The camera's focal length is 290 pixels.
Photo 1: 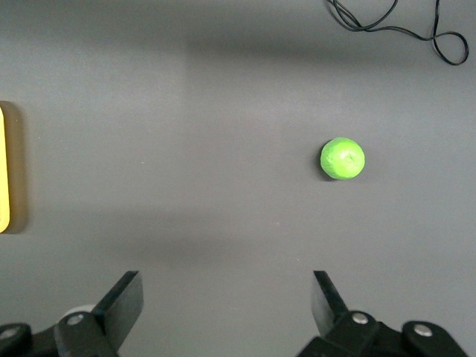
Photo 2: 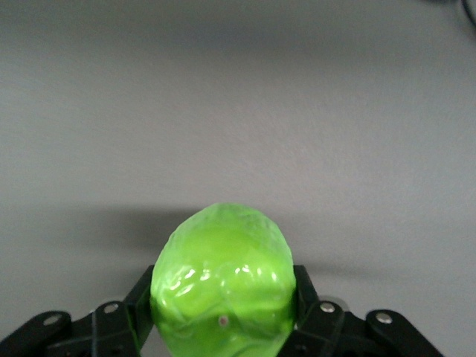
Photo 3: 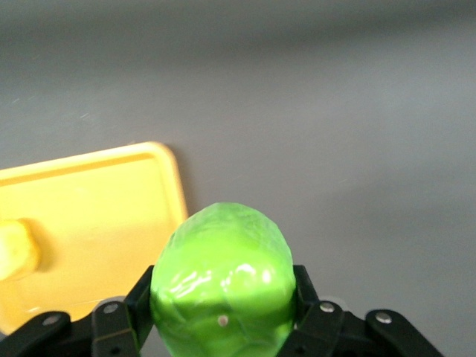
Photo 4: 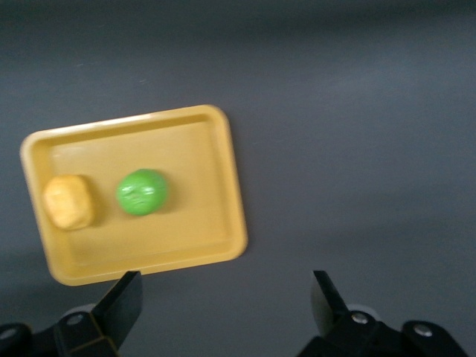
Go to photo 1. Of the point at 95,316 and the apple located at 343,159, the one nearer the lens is the point at 95,316.
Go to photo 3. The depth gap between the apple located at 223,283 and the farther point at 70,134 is 0.322 metres.
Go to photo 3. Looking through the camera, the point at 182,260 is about 0.124 metres away.
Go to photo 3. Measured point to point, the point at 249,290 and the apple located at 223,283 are 0.011 metres apart.
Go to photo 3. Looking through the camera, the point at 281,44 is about 0.422 metres away.
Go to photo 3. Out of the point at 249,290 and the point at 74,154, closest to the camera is the point at 249,290.
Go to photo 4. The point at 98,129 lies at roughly 0.456 metres from the camera.
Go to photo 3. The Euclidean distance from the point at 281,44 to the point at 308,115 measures 0.112 metres.
